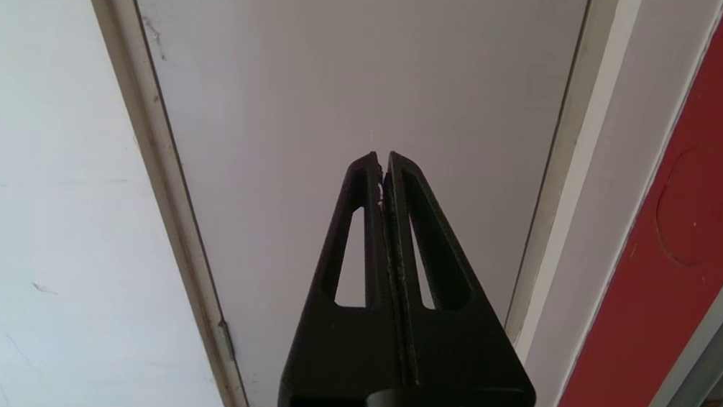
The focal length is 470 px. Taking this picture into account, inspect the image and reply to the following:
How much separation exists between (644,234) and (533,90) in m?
0.250

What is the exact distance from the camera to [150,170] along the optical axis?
61.1 cm

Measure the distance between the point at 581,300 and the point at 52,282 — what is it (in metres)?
0.850

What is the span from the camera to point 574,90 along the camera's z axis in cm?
59.1

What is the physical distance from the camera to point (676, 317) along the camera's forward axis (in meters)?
0.589

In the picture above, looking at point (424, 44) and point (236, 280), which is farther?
point (236, 280)

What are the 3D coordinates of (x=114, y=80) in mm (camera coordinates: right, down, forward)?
(-288, -144, 525)

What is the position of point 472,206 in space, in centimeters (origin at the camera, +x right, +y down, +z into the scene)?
(16.3, 0.3, 69.6)

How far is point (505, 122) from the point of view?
615mm

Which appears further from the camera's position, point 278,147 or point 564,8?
point 278,147

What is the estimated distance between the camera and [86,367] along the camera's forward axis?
0.873 m

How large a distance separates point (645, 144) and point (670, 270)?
0.160 meters

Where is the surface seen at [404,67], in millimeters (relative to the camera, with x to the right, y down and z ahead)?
(52, -165, 564)

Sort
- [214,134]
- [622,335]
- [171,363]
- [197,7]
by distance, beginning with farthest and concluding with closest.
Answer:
[171,363] > [622,335] > [214,134] > [197,7]

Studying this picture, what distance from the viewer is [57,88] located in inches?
20.89

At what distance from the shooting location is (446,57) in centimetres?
55.7

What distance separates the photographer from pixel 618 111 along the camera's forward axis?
56.9 cm

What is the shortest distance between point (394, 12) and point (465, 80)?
4.90 inches

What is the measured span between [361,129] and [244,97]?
0.508 feet

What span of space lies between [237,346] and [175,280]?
0.219m

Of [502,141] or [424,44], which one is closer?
[424,44]

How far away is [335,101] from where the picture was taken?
0.586m

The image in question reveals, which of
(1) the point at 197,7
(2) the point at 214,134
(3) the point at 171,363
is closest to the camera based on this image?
(1) the point at 197,7
